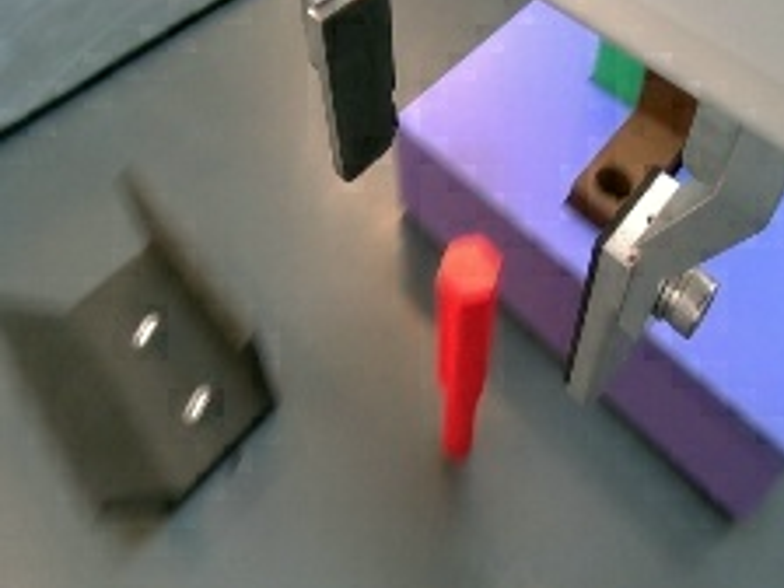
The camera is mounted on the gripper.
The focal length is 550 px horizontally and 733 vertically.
> Actual length of the red peg, please. I need it in centimetres. Leave out the unit.
9.0
> What distance is there between the red peg at pixel (470, 264) and the purple platform at pixel (495, 148)? I need it in centimetres. Leave out the unit.
11.4
> From this vantage point, how far off is the purple platform? I need it in centimetres. Leave out the unit.
29.0
> Does the red peg have a width larger than 4.8 cm? Answer yes or no.
No
